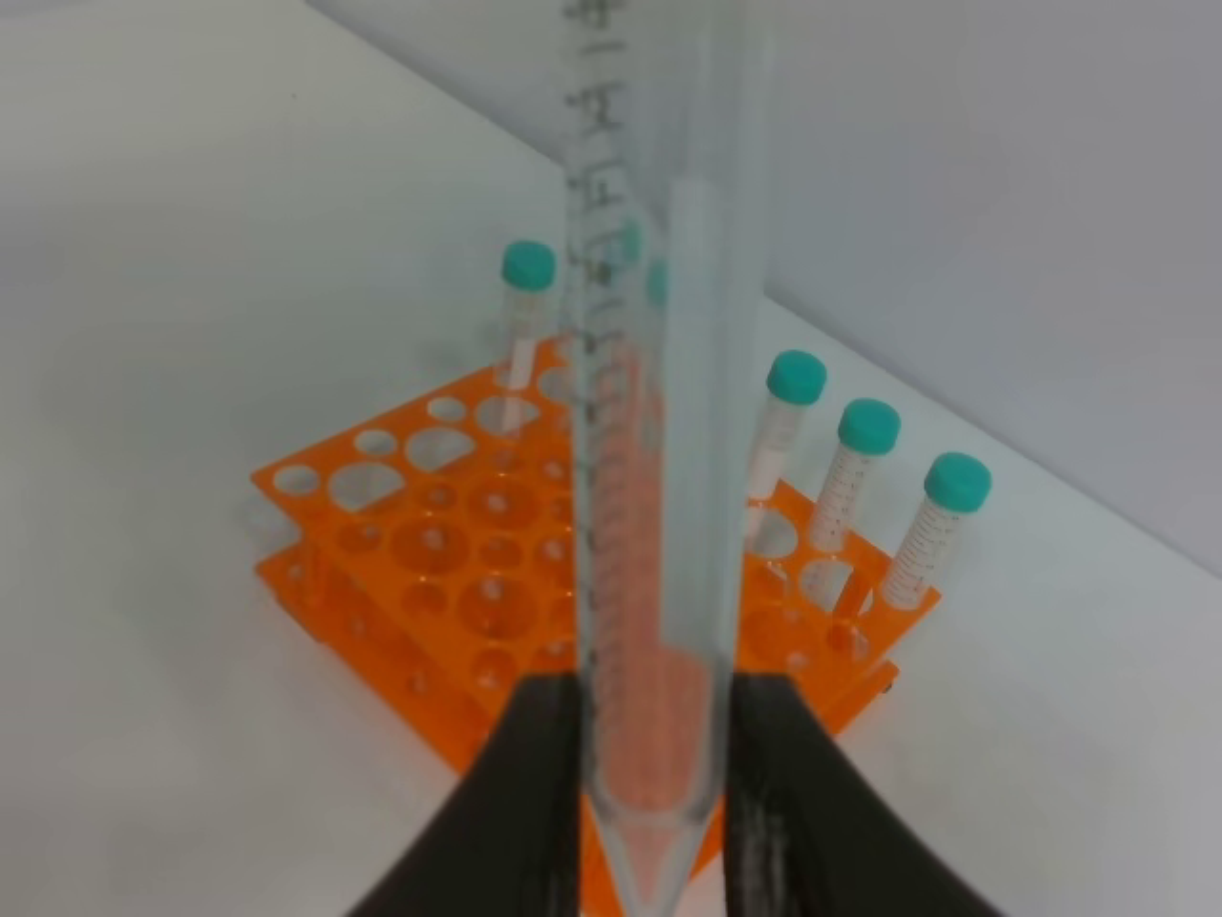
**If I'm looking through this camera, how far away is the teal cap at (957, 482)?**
40.4 centimetres.

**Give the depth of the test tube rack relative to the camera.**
41.5 centimetres.

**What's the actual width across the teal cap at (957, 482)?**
2.0 centimetres.

